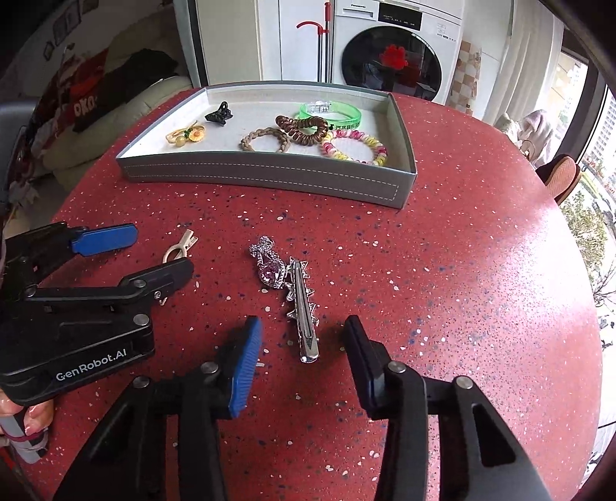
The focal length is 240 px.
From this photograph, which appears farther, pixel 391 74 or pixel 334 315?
pixel 391 74

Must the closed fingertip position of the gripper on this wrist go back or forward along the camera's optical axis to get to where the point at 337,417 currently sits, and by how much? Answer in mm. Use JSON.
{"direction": "back", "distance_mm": 26}

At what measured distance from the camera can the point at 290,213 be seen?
0.17 metres

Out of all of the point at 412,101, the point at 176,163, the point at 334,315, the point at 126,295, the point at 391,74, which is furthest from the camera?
the point at 391,74

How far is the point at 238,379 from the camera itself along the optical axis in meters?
0.07

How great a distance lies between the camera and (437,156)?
227 mm

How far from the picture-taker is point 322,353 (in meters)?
0.12

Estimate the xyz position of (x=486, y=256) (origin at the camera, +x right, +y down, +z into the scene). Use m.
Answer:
(0.154, -0.006, 0.153)

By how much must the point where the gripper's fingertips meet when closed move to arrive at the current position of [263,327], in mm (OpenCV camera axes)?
(-22, 0, 1)

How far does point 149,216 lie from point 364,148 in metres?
0.22

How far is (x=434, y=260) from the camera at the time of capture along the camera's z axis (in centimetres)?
15.2

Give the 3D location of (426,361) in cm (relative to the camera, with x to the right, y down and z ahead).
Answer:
(7.3, 5.7, 11.6)

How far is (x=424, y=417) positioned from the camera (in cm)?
5.0

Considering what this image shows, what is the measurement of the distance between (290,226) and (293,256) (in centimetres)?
2.6

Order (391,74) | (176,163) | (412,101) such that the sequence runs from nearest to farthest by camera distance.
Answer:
(176,163) → (412,101) → (391,74)

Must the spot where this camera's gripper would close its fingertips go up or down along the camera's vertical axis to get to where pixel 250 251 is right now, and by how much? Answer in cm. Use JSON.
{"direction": "up", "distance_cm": 4.4}

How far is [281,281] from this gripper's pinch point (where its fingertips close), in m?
0.03

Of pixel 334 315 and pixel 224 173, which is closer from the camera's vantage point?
pixel 334 315

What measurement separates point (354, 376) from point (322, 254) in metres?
0.09

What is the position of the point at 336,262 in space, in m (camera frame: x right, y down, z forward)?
(0.023, -0.001, 0.152)

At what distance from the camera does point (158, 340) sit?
12.4 centimetres

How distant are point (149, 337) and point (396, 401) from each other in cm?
9.7

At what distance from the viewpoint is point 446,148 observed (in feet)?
0.79

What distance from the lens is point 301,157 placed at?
0.15m

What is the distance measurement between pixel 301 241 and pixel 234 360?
98 millimetres

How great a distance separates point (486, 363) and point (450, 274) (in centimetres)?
7.0

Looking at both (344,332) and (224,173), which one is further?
(224,173)
